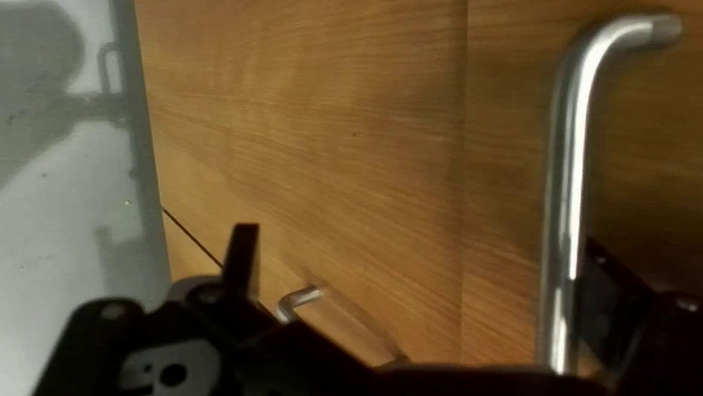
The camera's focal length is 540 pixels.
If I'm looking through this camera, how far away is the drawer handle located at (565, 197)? 14.8 cm
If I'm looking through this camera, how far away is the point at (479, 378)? 9.7 cm
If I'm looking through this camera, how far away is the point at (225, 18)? 42.2 cm
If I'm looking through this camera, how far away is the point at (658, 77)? 15.5 cm
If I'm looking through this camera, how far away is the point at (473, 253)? 23.5 cm
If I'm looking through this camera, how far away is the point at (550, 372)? 10.2 cm
